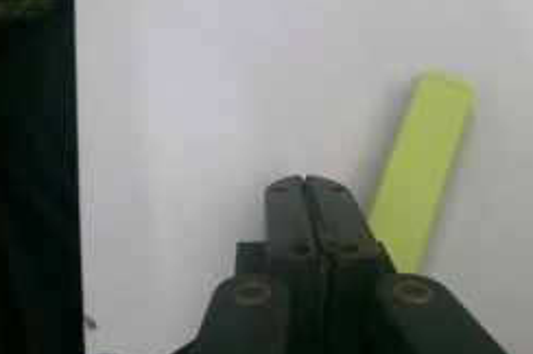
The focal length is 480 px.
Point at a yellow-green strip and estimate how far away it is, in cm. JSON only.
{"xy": [411, 186], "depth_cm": 10.8}
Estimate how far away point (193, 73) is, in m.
0.127
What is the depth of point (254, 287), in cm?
6.9
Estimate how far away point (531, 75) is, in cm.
12.0
